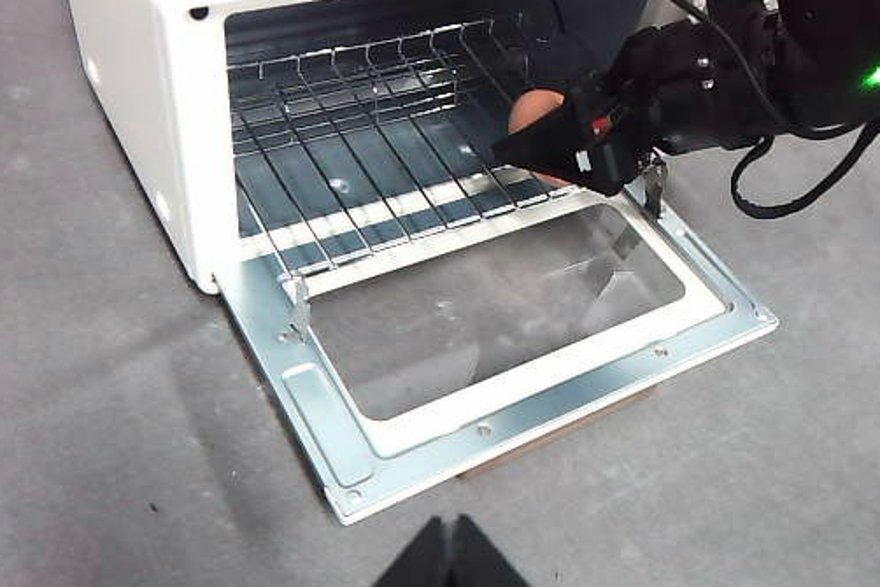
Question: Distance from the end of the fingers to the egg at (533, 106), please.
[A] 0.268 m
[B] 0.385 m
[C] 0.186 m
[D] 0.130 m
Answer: [B]

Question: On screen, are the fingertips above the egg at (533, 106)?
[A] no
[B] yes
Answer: [A]

